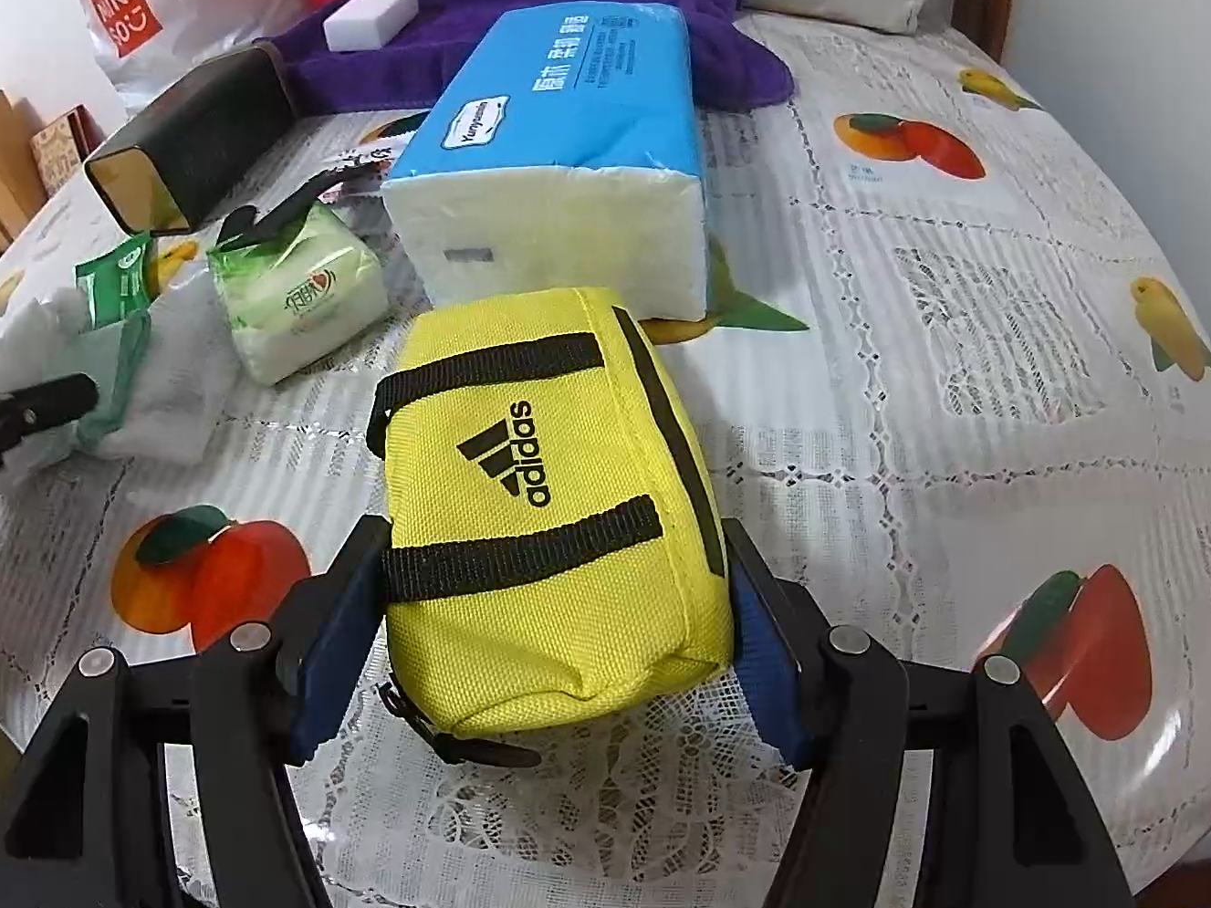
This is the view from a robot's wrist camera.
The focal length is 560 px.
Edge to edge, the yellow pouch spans 0.064 m.
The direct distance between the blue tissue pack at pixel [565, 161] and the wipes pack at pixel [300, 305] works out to 0.091 m.
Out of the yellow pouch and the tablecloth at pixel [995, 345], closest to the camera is the yellow pouch.
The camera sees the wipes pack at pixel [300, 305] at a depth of 0.160 m.
